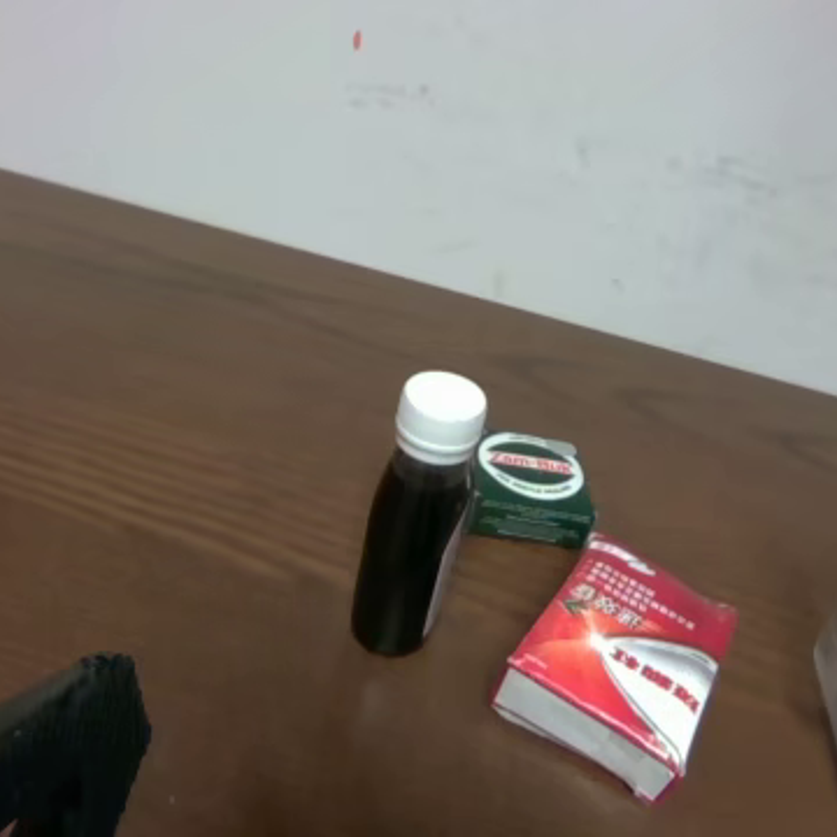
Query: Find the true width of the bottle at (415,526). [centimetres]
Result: ~3.5 centimetres
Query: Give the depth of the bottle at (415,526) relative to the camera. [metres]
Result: ~0.266 metres
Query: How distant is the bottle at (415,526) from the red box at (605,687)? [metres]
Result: ~0.089 metres
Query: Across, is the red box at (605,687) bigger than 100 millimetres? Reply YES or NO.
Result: NO
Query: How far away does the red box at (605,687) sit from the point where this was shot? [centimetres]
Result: ~26.8 centimetres
